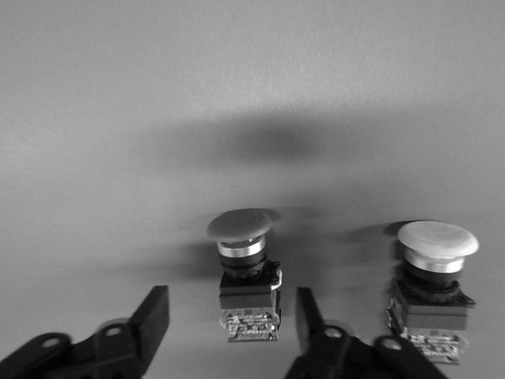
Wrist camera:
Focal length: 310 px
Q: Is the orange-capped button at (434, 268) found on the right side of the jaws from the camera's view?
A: Yes
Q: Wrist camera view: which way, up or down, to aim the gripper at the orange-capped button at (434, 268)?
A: Nudge it up.
